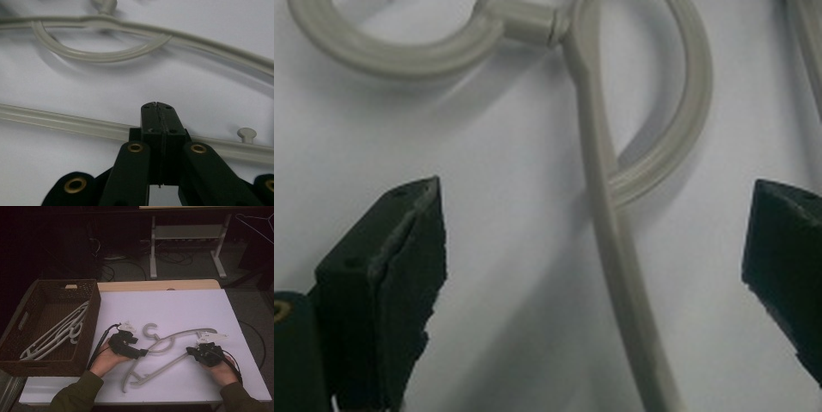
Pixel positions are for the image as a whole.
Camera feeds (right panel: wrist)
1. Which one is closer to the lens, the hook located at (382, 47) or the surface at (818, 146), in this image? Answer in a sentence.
The nearer to the camera, of the hook located at (382, 47) and the surface at (818, 146), is the hook located at (382, 47).
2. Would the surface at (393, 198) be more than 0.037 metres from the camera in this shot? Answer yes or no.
yes
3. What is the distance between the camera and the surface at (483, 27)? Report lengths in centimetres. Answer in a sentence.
Seen from the camera, the surface at (483, 27) lies at a depth of 16.2 centimetres.
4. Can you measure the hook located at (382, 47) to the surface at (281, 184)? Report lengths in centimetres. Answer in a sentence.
The straight-line distance between the hook located at (382, 47) and the surface at (281, 184) is 5.2 centimetres.
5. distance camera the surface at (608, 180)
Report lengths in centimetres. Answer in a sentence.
The surface at (608, 180) is at a depth of 15.1 centimetres.
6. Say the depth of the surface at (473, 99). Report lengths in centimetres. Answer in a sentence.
The surface at (473, 99) appears at a camera distance of 16.2 centimetres.
